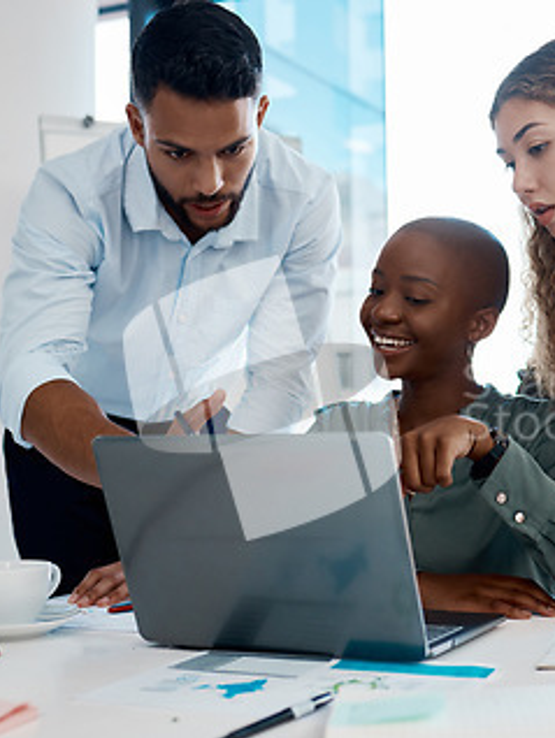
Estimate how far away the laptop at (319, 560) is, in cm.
89.6
